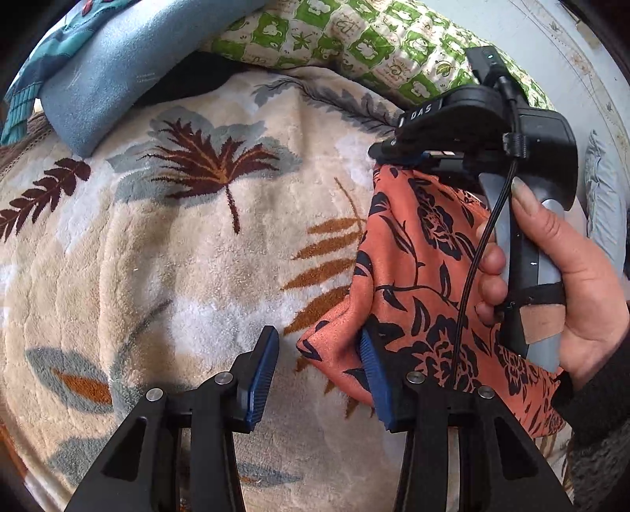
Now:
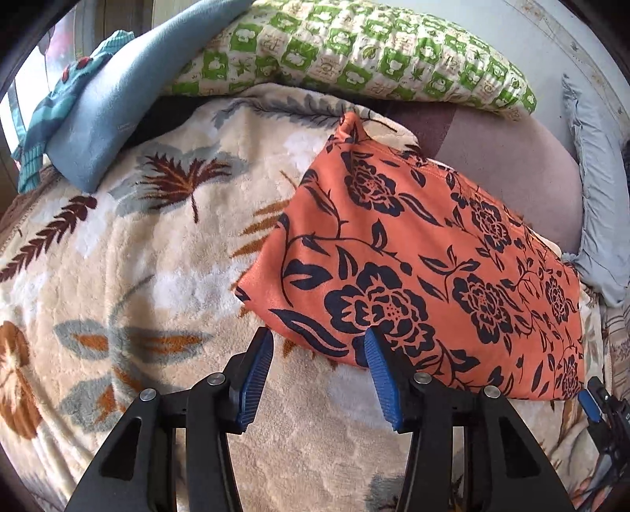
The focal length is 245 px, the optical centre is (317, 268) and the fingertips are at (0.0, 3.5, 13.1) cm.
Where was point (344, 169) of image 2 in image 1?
[415, 198]
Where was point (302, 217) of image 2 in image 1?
[384, 261]
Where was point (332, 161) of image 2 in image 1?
[403, 187]
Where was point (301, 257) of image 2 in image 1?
[380, 314]
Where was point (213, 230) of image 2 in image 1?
[259, 247]
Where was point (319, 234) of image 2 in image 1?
[398, 283]
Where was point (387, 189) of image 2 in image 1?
[446, 225]
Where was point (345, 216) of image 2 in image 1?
[421, 257]
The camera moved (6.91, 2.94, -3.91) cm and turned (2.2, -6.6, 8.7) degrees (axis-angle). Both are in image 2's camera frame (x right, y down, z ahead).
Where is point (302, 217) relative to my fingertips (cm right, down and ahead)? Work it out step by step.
Same point in image 1: (384, 261)
Lens distortion: small
Corrected for the turn = (384, 261) rotated by (-2.2, 6.6, -8.7) degrees = (414, 258)
Shift in x = 414 - 302 = 112 px
Pixels from centre = 414 - 317 = 97 px
Depth = (focal length · move right - pixels from centre · move ahead) / shift = (245 · 6.91 - 97 · (-3.91)) / 112 = (1692.95 - (-379.27)) / 112 = 2072.22 / 112 = 18.5 cm
Right of the camera = (x - centre x) · depth / focal length = (302 - 317) · 18.5 / 245 = -1.1 cm
Down from the camera = (y - centre y) · depth / focal length = (217 - 268) · 18.5 / 245 = -3.9 cm
Offset = (right, down, depth) - fingertips = (-1.1, -3.9, 18.5) - (0.0, 3.5, 13.1) = (-1.1, -7.4, 5.4) cm
If I closed now, would that point be between the fingertips? no
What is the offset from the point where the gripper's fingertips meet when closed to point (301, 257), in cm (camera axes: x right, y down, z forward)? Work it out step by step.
Same point in image 1: (380, 314)
Lens distortion: small
Corrected for the turn = (380, 314) rotated by (-2.2, 6.6, -8.7) degrees = (419, 313)
Shift in x = 419 - 301 = 118 px
Pixels from centre = 419 - 317 = 102 px
Depth = (focal length · move right - pixels from centre · move ahead) / shift = (245 · 6.91 - 102 · (-3.91)) / 118 = (1692.95 - (-398.82)) / 118 = 2091.77 / 118 = 17.7 cm
Right of the camera = (x - centre x) · depth / focal length = (301 - 317) · 17.7 / 245 = -1.2 cm
Down from the camera = (y - centre y) · depth / focal length = (257 - 268) · 17.7 / 245 = -0.8 cm
Offset = (right, down, depth) - fingertips = (-1.2, -0.8, 17.7) - (0.0, 3.5, 13.1) = (-1.2, -4.3, 4.6) cm
If I closed now, would that point be between the fingertips? no
